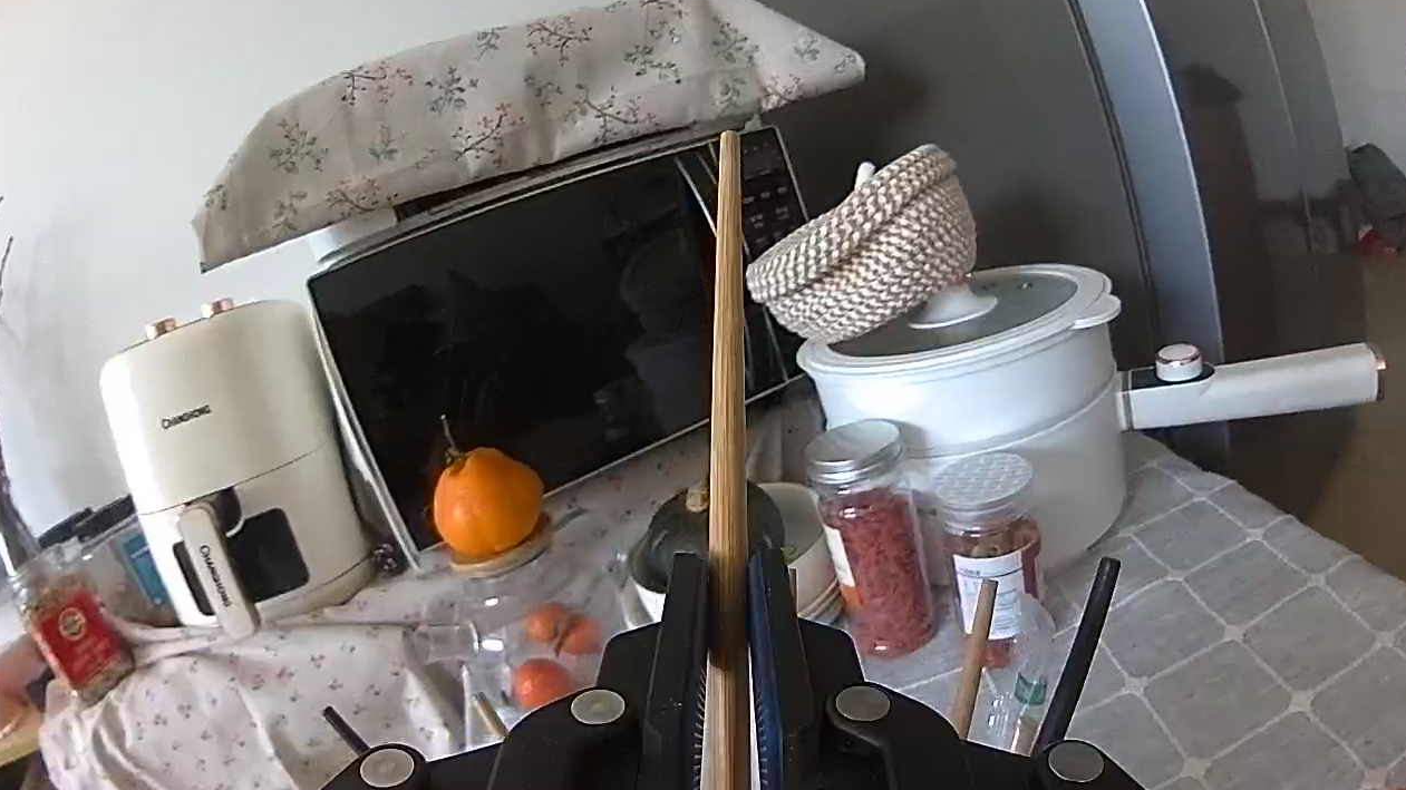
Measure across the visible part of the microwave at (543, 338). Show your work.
Real size ≈ 25.6 cm
Opposite edges: (499, 180), (583, 477)
Apparent size = √((583 - 499)² + (477 - 180)²) = 309 px
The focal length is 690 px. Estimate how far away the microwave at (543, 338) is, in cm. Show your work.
Distance = focal length · real size / apparent size = 690 · 25.6 / 309 = 57.2 cm
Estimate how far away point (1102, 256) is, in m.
0.560
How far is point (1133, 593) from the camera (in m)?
0.373
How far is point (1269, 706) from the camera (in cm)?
24.2
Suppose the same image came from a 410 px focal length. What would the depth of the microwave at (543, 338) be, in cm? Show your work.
Distance = focal length · real size / apparent size = 410 · 25.6 / 309 = 34.0 cm
